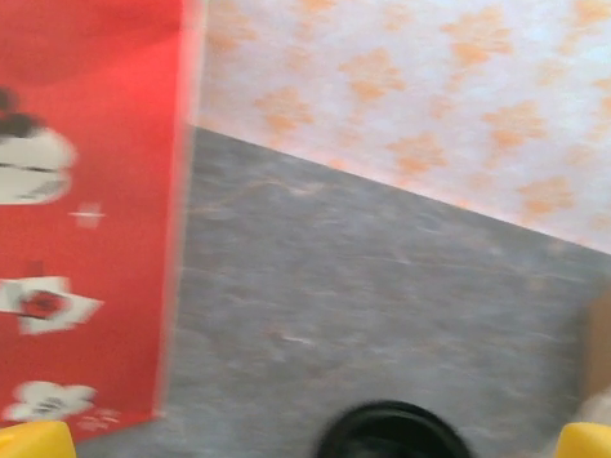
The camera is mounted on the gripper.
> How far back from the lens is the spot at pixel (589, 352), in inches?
16.9
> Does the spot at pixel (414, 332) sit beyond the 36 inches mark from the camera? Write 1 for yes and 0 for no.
0
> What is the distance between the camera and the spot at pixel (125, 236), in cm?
18.4
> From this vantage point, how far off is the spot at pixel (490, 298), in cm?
45.2
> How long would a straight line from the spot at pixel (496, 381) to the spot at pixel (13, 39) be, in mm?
383
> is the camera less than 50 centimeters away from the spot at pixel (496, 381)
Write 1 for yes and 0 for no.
1
